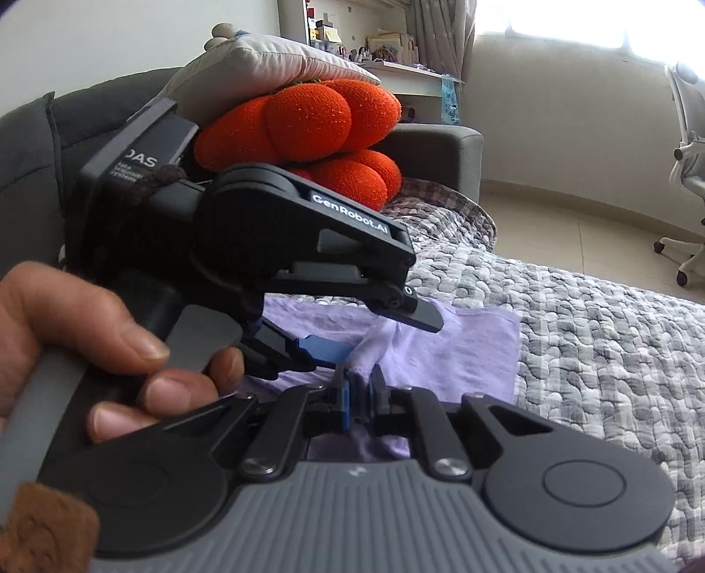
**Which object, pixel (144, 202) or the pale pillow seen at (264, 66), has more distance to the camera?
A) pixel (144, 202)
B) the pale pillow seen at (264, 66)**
B) the pale pillow seen at (264, 66)

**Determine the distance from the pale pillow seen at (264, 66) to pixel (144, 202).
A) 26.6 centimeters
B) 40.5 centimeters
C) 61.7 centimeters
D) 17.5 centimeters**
B) 40.5 centimeters

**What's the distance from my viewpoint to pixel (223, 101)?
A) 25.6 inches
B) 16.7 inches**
B) 16.7 inches

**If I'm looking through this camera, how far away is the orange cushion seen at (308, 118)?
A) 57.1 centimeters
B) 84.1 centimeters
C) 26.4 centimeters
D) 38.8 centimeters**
D) 38.8 centimeters

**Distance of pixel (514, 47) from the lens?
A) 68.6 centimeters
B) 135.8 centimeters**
B) 135.8 centimeters

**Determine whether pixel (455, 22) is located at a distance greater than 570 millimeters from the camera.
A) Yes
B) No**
A) Yes

